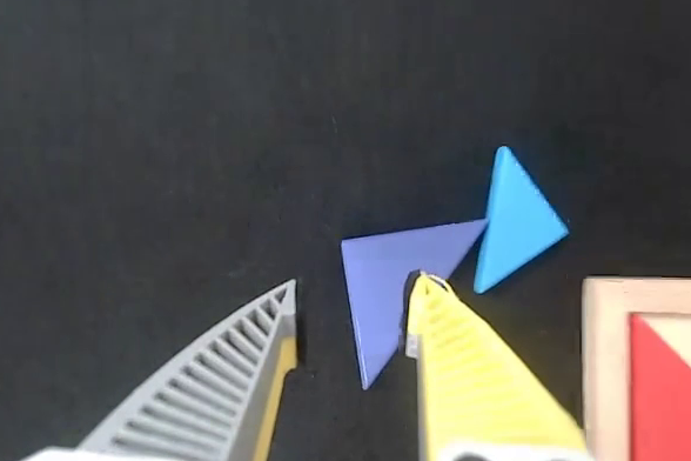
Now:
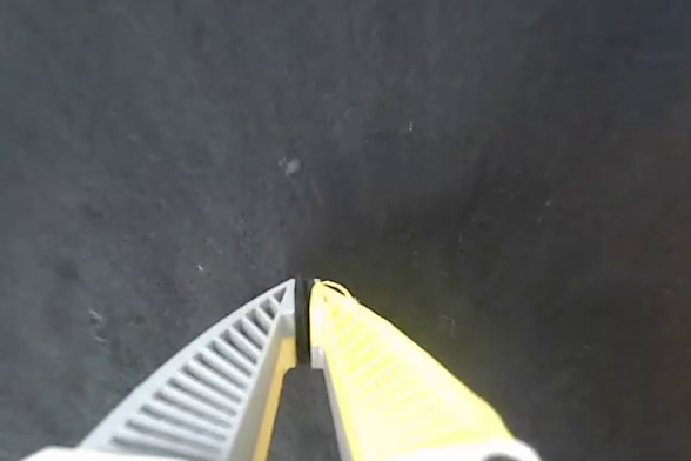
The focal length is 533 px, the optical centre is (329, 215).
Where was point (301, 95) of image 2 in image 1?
hidden
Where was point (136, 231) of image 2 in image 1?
out of view
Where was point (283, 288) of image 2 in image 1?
on the gripper
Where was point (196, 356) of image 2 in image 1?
on the gripper
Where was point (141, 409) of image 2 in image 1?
on the gripper
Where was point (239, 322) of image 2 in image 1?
on the gripper
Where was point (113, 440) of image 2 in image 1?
on the gripper
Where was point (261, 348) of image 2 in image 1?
on the gripper
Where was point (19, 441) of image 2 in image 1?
out of view
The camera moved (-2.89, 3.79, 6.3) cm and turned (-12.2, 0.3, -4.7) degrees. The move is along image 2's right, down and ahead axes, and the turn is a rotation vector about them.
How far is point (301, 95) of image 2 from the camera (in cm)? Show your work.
In image 1: hidden, so can't triangulate
Depth by eye ≈ 12.5 cm
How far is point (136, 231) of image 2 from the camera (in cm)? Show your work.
In image 1: out of view, so can't triangulate
Depth by eye ≈ 13.2 cm
